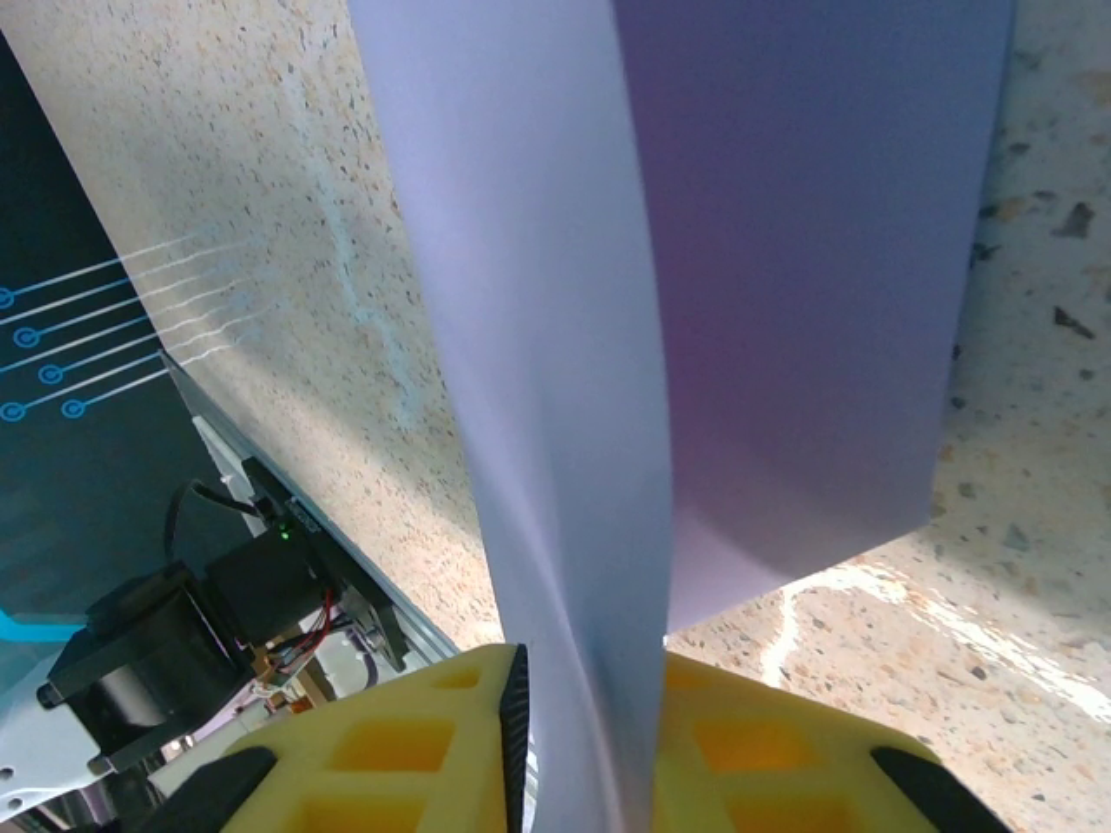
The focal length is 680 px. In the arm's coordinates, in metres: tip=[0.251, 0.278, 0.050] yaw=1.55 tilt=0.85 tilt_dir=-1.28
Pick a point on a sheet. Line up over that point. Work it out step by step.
Sheet: at (782, 261)
Going straight down, the gripper lands at: (755, 512)
Offset right in the image ≈ 0.005 m
Offset up in the image ≈ 0.054 m
Image right, in the arm's axes = (cos(yaw), sin(yaw)) = (cos(1.55), sin(1.55)) = (0.021, 1.000)
Image up, in the arm's axes = (-sin(yaw), cos(yaw)) = (-1.000, 0.021)
Move = offset right × image right + offset up × image up = 0.005 × (0.021, 1.000) + 0.054 × (-1.000, 0.021) = (-0.054, 0.006) m
Goal = tip + move = (0.251, 0.278) + (-0.054, 0.006) = (0.197, 0.284) m
Distance to move = √((-0.054)² + 0.006²) = 0.054 m
Lined up to begin with (within 0.02 m)? 0.054 ≥ 0.02, so no
